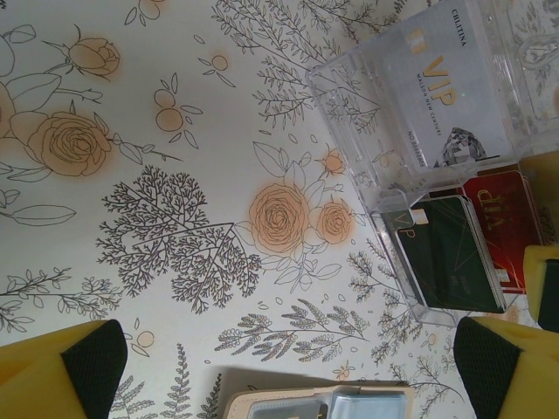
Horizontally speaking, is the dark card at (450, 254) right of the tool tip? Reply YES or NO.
YES

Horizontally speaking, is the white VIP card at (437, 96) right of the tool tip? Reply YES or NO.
YES

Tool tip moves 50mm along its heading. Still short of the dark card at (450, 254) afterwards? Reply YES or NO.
YES

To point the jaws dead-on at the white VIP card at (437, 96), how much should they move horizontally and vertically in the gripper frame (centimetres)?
8.6cm to the right / 4.6cm up

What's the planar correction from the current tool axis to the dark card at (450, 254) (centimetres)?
10.6cm to the right / 4.9cm down

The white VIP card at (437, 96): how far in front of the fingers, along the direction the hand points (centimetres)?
around 13.2cm

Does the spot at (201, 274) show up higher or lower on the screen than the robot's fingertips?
higher

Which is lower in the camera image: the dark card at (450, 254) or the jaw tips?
the jaw tips

